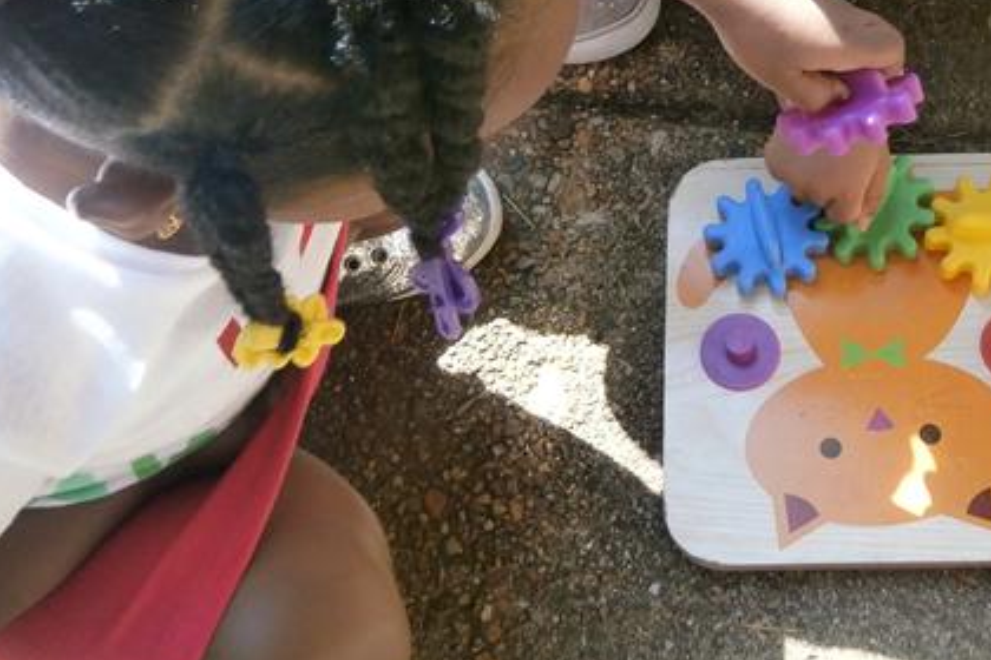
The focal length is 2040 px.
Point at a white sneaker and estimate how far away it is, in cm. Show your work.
Pixel: (399, 258)
Endpoints: (336, 295), (501, 203)
Size in the image = sqrt((501 - 336)^2 + (295 - 203)^2) = 189 px
Real size: about 9.5 cm
Distance = focal length * real size / size in the image = 2040 * 9.5 / 189 = 102.5 cm
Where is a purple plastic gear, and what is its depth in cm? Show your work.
Pixel: (855, 114)
Endpoints: (786, 140), (921, 86)
Size in the image = sqrt((921 - 786)^2 + (140 - 86)^2) = 145 px
Real size: about 6.9 cm
Distance = focal length * real size / size in the image = 2040 * 6.9 / 145 = 97.1 cm
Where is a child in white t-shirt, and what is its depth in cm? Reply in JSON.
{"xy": [116, 170], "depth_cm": 69.0}
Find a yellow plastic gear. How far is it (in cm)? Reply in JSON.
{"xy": [989, 234], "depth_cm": 101.7}
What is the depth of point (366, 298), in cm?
101.9
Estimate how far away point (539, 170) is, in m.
1.062
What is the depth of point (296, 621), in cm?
85.4
